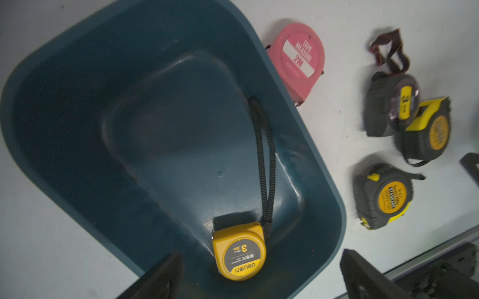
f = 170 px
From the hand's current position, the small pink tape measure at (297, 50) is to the right.
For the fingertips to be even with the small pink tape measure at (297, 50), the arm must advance 14.4 cm.
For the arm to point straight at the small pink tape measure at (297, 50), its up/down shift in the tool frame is 10.3 cm up.
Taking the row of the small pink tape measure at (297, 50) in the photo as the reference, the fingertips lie below it.
